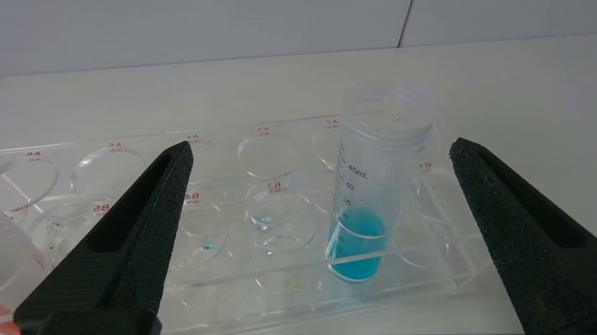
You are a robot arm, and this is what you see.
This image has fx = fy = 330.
Q: whats closer to the camera the surface at [95, 174] or the surface at [509, 261]
Answer in a sentence.
A: When the surface at [95, 174] and the surface at [509, 261] are compared by distance to the camera, the closer is the surface at [509, 261].
Q: How much more depth does the surface at [492, 92] have than the surface at [538, 231]? Answer in a sentence.
A: The surface at [492, 92] is more remote from the camera than the surface at [538, 231] by 10.1 in.
Q: what depth is the surface at [446, 31] at
Answer in a sentence.
A: By my estimate, the surface at [446, 31] is 14.5 in from the camera.
